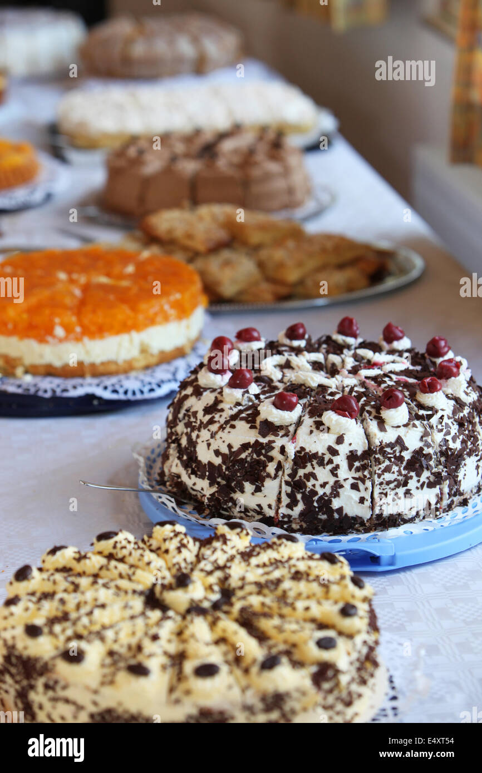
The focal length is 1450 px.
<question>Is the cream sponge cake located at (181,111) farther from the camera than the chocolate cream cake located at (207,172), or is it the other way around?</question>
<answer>the cream sponge cake</answer>
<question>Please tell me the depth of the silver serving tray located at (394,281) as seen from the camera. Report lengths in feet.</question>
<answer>about 5.5 feet</answer>
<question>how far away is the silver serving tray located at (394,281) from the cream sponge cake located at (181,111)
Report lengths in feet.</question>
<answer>about 2.2 feet</answer>
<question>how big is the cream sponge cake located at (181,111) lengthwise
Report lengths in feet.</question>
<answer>about 1.3 feet</answer>
